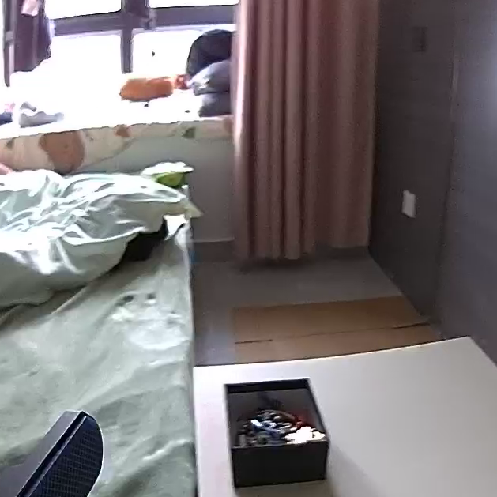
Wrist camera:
1. For a two-finger grasp, how wide is the black box at <256, 465>?
(A) 2.1 inches
(B) 4.2 inches
(B)
